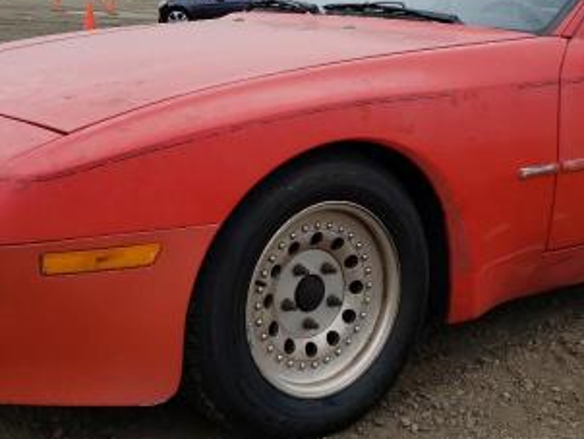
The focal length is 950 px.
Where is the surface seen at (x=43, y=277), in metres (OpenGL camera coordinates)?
(-0.52, -0.12, -2.01)

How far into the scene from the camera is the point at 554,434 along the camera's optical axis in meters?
2.55

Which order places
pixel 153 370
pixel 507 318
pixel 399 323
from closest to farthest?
pixel 153 370 < pixel 399 323 < pixel 507 318

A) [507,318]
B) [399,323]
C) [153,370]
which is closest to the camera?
[153,370]

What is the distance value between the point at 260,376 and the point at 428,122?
0.79 m

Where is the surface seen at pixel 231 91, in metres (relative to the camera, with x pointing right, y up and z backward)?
(-0.14, 0.30, -2.21)

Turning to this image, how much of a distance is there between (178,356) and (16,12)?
27440 millimetres

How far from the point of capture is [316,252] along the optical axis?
96.7 inches

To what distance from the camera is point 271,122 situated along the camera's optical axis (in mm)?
2191

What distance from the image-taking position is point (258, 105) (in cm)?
220

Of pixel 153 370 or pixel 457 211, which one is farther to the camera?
pixel 457 211

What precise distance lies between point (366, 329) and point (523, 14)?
3.78 feet

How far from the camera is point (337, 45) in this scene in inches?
105

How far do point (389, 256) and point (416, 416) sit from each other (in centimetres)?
46

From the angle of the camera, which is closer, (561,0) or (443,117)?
(443,117)

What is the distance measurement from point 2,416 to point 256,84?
1.14 meters

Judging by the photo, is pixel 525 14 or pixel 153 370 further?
pixel 525 14

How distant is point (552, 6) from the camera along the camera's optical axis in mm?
2959

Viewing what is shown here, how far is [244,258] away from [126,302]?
0.95 feet

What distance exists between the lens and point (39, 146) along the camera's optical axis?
2.03 meters

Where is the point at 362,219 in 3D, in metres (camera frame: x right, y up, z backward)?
(0.19, 0.00, -2.48)

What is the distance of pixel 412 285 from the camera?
101 inches

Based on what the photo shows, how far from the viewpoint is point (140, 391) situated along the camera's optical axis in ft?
7.24
